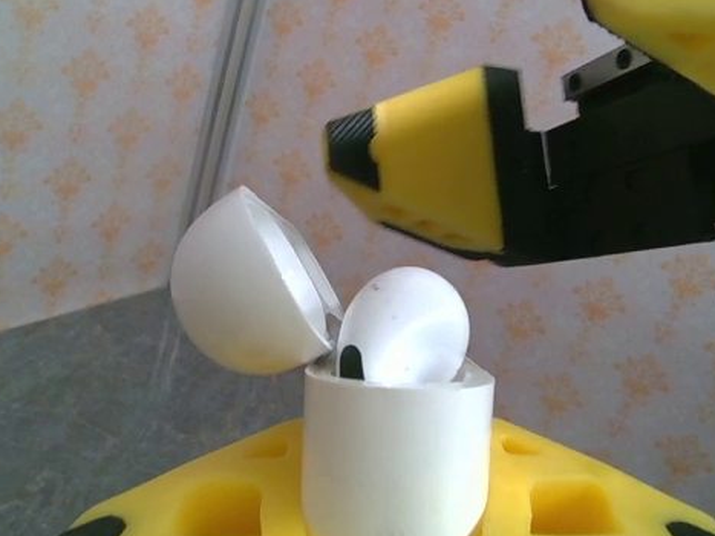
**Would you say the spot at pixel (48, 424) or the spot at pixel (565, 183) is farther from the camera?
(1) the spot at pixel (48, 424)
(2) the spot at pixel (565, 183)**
1

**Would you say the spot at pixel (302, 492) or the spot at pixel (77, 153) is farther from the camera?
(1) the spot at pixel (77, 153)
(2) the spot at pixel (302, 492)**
1

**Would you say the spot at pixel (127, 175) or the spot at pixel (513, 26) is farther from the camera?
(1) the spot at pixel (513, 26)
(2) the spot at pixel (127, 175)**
2

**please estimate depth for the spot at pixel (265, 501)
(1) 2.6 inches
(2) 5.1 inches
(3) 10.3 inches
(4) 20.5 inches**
1

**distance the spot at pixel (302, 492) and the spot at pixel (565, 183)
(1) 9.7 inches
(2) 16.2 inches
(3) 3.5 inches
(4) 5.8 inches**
4

